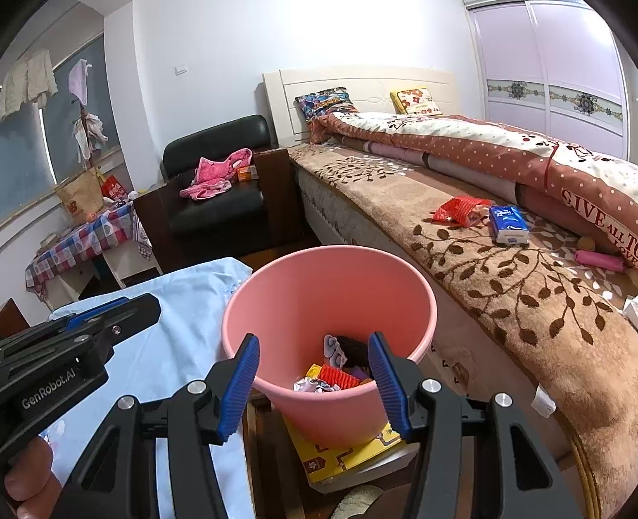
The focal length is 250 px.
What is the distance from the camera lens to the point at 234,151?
1.59 m

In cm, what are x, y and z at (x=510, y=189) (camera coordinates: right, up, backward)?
(39.4, 15.1, -40.0)

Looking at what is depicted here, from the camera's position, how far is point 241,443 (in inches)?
7.57

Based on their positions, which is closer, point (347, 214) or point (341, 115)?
point (347, 214)

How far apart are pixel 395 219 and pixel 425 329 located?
295mm

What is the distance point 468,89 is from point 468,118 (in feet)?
2.68

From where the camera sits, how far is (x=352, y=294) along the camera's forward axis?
36.2 cm

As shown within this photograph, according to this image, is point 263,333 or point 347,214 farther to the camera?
point 347,214

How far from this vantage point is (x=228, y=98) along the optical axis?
159.0cm

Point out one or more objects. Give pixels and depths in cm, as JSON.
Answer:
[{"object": "pink bucket", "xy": [329, 307], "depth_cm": 38.1}, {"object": "yellow box", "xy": [351, 453], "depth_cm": 30.5}, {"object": "bed", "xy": [524, 304], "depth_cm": 22.6}, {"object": "blue tissue pack", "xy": [508, 224], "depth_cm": 30.4}, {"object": "red wrapper", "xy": [458, 211], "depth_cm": 37.2}]

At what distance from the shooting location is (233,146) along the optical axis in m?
1.59

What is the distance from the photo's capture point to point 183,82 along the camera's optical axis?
141.0 centimetres

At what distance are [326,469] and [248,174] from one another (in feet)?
5.20

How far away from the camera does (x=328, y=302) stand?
0.38 metres

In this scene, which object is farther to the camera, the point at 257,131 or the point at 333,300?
the point at 257,131

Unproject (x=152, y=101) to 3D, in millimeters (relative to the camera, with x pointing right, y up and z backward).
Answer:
(-1295, 1276, -1388)

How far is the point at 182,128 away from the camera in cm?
158.5

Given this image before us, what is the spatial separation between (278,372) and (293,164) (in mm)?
1214
